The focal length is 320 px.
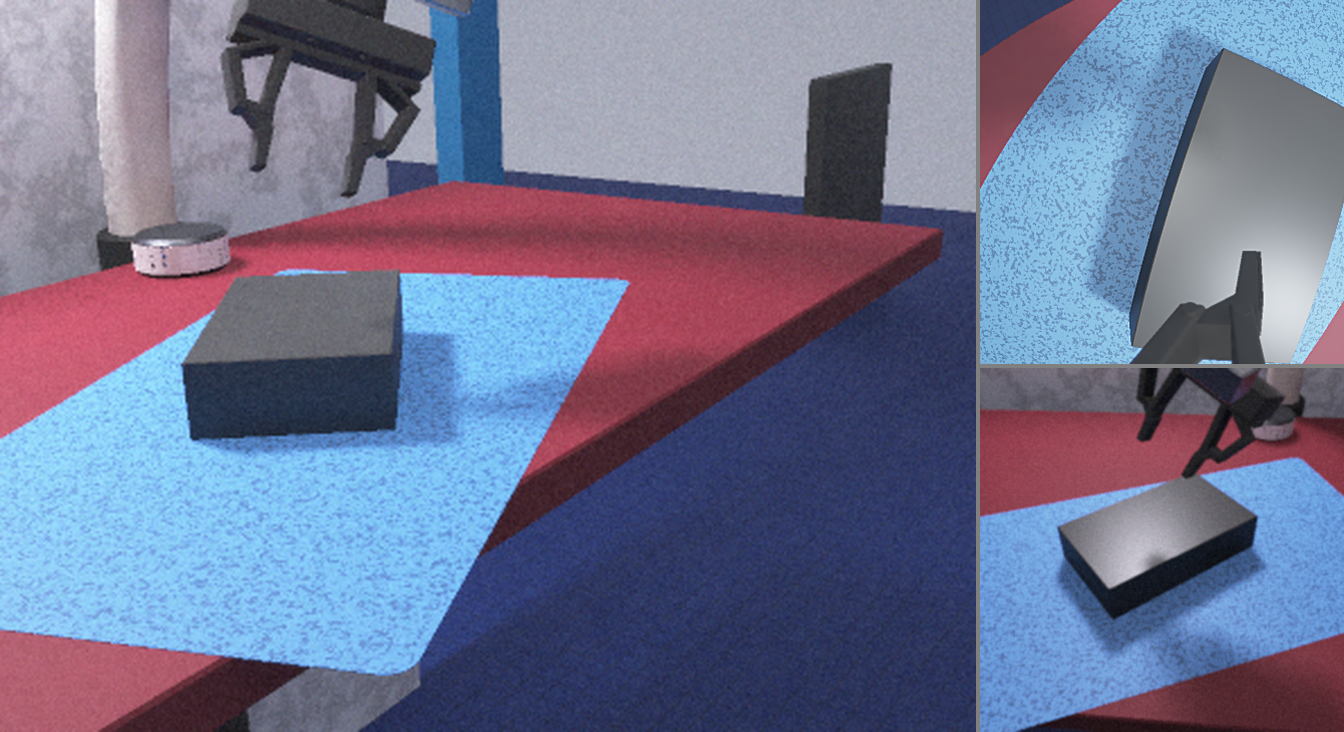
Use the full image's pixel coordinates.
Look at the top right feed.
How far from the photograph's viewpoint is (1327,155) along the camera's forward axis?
19.6 cm

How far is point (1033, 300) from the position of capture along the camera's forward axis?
0.742 feet

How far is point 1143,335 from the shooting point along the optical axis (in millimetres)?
188

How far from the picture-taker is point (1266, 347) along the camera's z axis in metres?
0.197

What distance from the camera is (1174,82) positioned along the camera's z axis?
0.756ft

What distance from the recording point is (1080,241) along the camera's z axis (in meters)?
0.229

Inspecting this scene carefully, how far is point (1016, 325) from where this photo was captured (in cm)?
22.5

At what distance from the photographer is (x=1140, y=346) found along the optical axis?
188mm

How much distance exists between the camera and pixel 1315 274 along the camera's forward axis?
0.199 m
